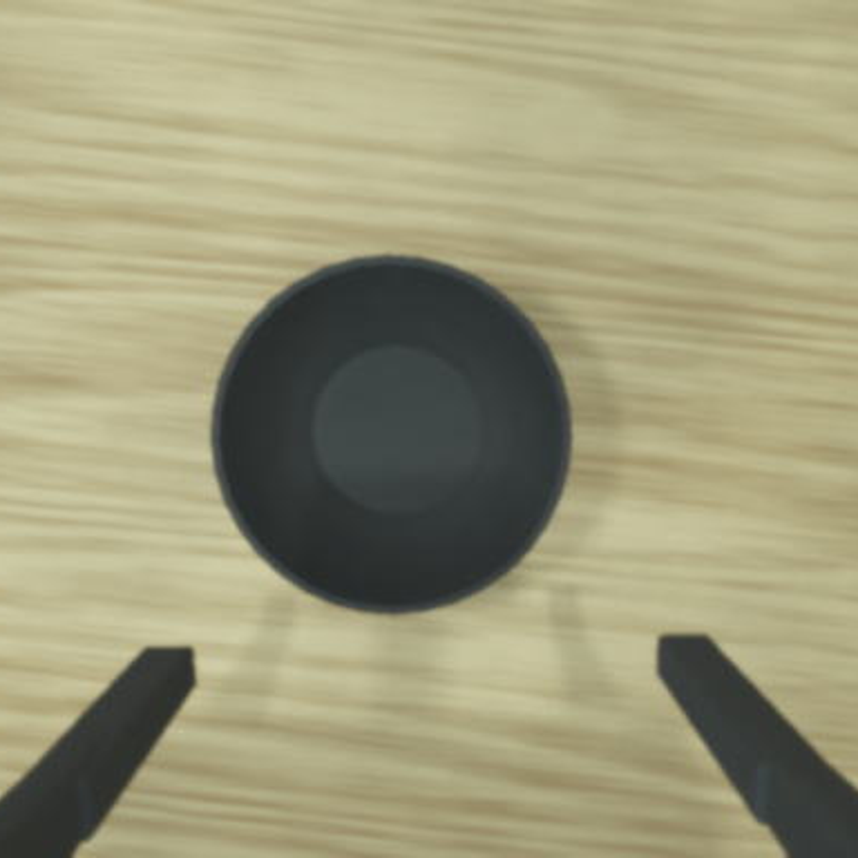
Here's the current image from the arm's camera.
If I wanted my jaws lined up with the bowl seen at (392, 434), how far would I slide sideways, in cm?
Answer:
Just about 1.4 cm left.
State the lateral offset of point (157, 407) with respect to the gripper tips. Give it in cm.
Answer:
Approximately 10.3 cm left.
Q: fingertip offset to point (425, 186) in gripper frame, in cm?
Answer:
0.1 cm left, 10.7 cm up and 15.3 cm forward from the fingertips.
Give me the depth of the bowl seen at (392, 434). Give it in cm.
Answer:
Its depth is about 24.8 cm.
